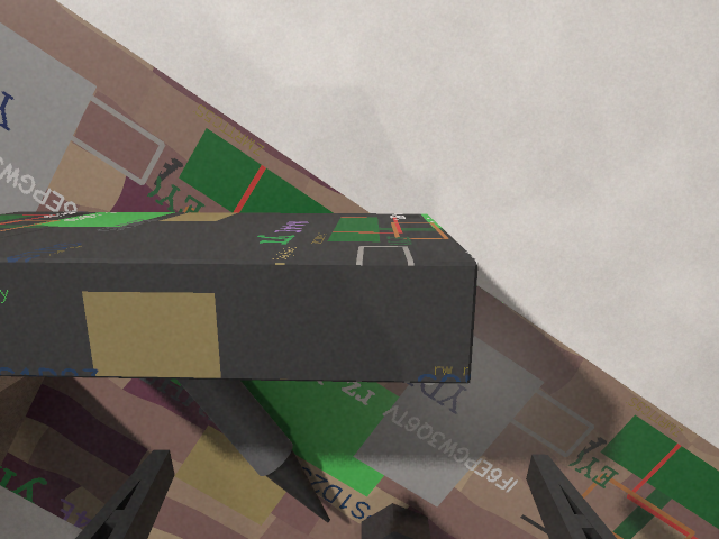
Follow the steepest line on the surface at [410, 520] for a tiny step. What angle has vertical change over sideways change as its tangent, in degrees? 90°
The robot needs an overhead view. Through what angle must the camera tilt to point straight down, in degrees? 14°
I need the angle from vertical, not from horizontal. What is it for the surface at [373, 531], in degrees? 0°
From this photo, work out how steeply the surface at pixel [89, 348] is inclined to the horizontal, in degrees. 0°
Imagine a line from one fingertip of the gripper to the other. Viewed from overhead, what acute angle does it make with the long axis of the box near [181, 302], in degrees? 1°
